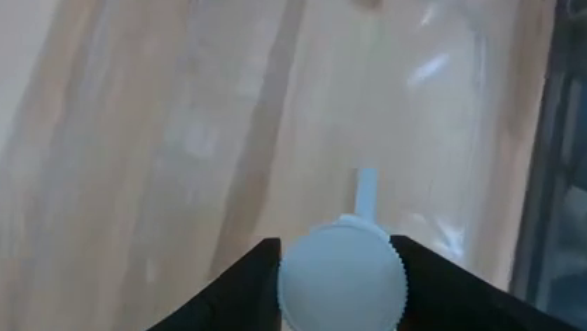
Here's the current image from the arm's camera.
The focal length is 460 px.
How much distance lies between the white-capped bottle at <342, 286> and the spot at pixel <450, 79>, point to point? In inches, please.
6.8 in.
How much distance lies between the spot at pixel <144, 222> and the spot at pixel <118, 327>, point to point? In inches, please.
1.7 in.
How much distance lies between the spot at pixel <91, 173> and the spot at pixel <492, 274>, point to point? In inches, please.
7.4 in.
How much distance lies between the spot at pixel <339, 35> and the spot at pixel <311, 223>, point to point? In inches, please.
3.5 in.
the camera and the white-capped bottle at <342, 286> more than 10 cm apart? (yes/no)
No.
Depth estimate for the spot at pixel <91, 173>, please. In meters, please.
0.183 m.
